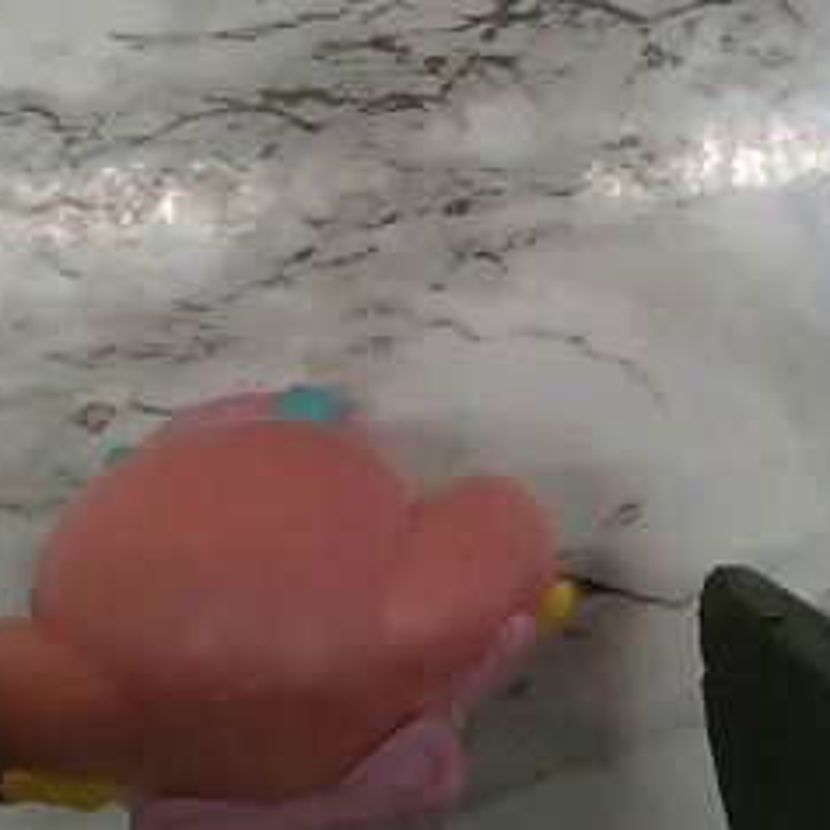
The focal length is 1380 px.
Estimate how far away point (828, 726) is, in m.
0.108
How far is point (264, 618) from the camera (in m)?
0.125
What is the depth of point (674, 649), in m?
0.171
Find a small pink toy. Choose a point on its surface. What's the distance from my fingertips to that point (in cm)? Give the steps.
Where the fingertips would meet: pixel (321, 609), depth: about 14.9 cm
Small pink toy: pixel (253, 649), depth: about 12.4 cm
Forward = object depth - fingertip depth = 12.4 - 14.9 = -2.5 cm
Right of the fingertips: about -0.5 cm
Down from the fingertips: about 0.0 cm
Total distance = sqrt(forward^2 + right^2 + down^2) = sqrt((-2.5)^2 + (-0.5)^2 + 0.0^2) = 2.5 cm
